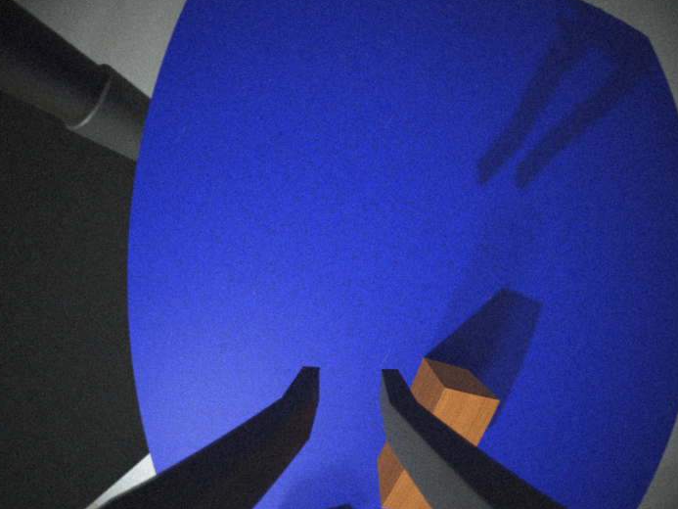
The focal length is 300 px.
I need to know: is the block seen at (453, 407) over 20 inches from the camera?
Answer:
Nope
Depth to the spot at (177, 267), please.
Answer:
About 0.236 metres
